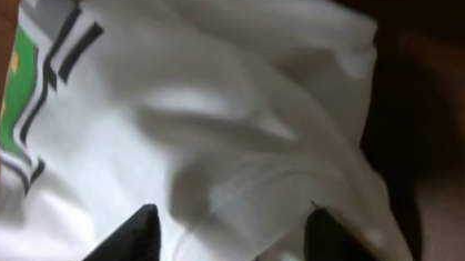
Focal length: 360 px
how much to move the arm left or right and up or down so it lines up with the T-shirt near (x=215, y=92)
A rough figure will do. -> Left 0 inches; up 1 inch
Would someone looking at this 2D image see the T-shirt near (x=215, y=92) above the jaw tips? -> Yes
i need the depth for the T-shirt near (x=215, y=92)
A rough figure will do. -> Approx. 5 inches
